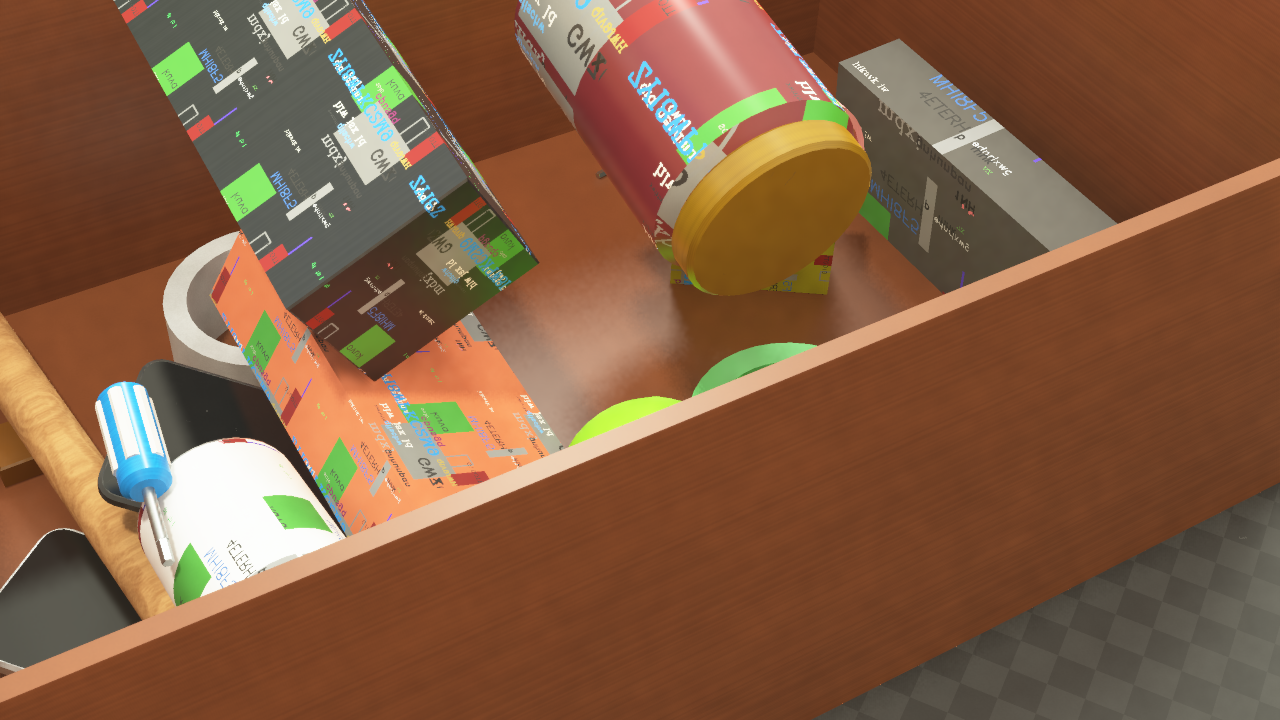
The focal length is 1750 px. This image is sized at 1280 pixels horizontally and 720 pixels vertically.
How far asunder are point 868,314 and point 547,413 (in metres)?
0.179

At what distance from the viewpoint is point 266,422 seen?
74.1 centimetres

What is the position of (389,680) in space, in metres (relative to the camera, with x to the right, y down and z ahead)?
(-0.078, 0.100, 0.546)

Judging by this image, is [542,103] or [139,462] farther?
[542,103]

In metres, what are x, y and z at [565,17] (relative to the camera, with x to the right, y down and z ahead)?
(-0.029, -0.132, 0.674)

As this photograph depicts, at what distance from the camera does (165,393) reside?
735 mm

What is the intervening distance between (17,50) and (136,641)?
15.87 inches

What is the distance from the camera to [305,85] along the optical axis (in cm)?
66.6

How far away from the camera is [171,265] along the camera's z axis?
90.4 centimetres

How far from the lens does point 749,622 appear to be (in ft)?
2.113

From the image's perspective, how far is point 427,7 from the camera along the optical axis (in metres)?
0.888

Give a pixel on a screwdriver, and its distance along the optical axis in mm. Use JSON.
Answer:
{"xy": [137, 453], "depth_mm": 651}

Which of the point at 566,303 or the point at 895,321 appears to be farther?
the point at 566,303

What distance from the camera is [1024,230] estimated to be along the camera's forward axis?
822 millimetres

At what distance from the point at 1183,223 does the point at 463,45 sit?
42.5 cm

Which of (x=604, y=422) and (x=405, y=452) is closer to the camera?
(x=405, y=452)

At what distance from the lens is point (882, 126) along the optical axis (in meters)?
0.898

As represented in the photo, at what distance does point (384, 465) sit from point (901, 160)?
358 mm
